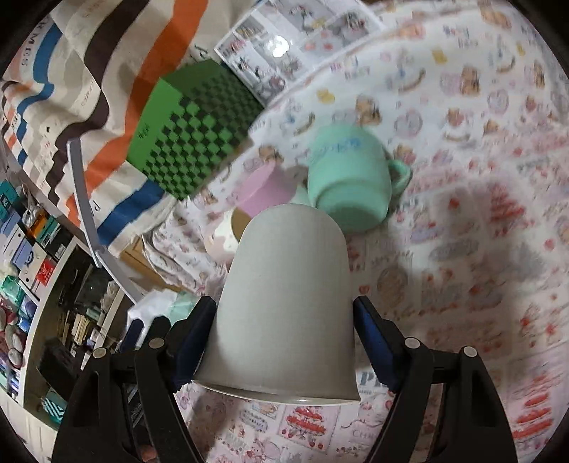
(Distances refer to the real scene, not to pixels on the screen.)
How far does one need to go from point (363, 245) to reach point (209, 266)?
0.44 m

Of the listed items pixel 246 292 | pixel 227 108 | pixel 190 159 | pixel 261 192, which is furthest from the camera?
pixel 190 159

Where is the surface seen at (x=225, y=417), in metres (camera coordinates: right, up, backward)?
(-0.067, -0.201, -0.182)

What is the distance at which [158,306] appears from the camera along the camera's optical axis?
11.82 inches

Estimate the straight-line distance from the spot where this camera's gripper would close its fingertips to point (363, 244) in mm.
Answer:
121

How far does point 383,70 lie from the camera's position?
0.15m

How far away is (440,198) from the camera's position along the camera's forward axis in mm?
172

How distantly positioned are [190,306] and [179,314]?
28 millimetres

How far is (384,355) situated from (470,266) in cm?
11.4

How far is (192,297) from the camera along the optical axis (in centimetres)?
30.6

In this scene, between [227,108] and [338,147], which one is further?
[227,108]

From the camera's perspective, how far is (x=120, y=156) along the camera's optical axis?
334 millimetres

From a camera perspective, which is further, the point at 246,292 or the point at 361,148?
the point at 361,148

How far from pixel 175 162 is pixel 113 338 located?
4.273 feet

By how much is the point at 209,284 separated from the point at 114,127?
39.5 centimetres

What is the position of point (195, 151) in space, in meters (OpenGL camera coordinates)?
(-0.116, 0.116, -0.252)

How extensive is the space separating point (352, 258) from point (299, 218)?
0.12 metres

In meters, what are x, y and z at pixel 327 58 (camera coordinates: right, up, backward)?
(0.058, 0.244, -0.215)

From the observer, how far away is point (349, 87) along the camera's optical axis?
0.565ft

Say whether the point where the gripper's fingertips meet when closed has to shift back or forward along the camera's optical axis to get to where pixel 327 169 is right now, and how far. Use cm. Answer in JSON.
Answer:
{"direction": "forward", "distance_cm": 5.5}

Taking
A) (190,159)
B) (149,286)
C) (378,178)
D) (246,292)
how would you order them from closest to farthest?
(246,292) → (378,178) → (190,159) → (149,286)

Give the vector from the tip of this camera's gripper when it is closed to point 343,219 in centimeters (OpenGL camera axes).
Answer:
(5.6, 5.7, -8.0)

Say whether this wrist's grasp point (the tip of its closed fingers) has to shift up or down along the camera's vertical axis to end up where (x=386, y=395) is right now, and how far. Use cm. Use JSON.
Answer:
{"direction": "down", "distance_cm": 7.0}

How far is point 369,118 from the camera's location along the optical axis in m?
0.19

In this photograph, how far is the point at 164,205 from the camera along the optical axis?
428 millimetres

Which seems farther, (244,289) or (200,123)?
(200,123)

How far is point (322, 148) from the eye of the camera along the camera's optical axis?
202 mm
